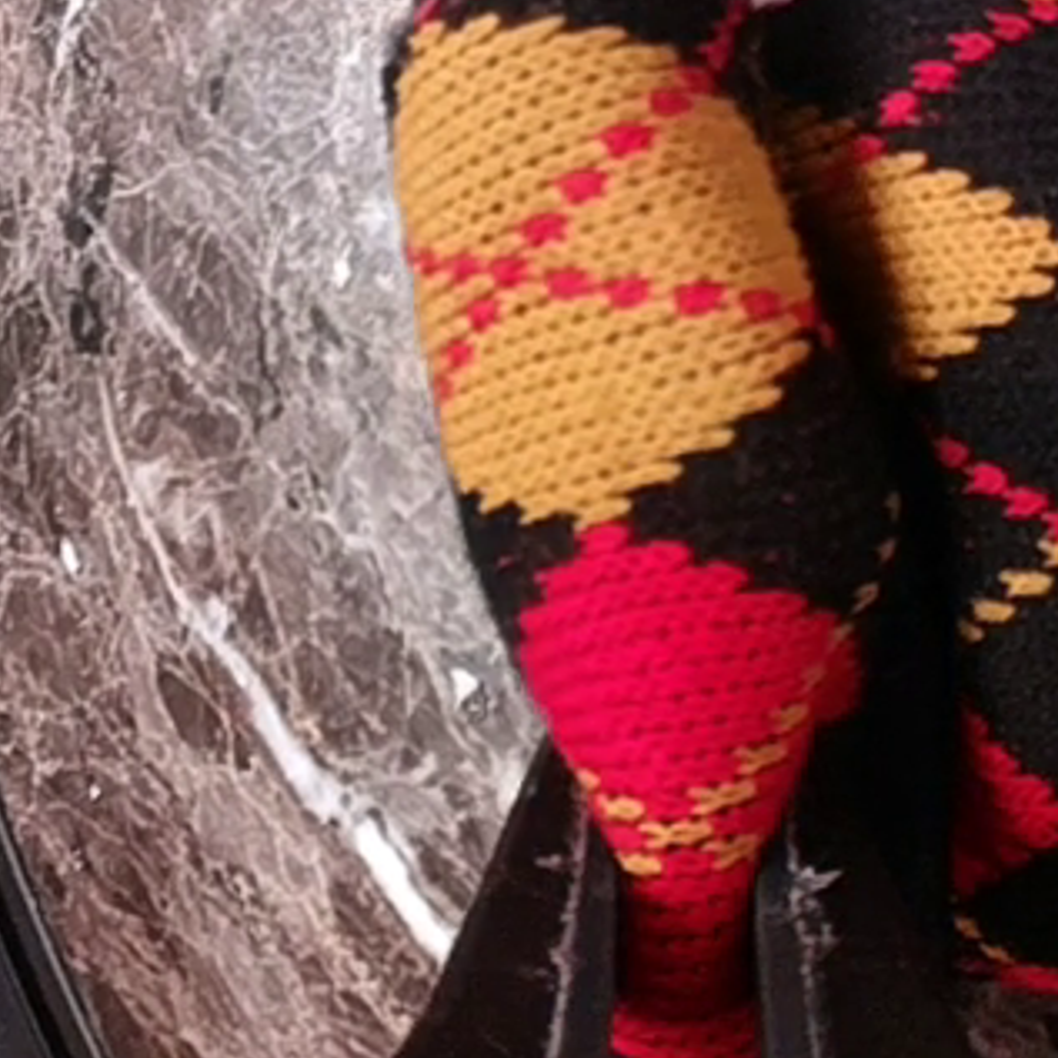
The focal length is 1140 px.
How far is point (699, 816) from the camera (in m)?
0.065
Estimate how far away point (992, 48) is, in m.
0.076
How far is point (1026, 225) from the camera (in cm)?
7.4
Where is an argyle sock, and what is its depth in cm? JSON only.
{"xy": [665, 465], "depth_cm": 6.7}
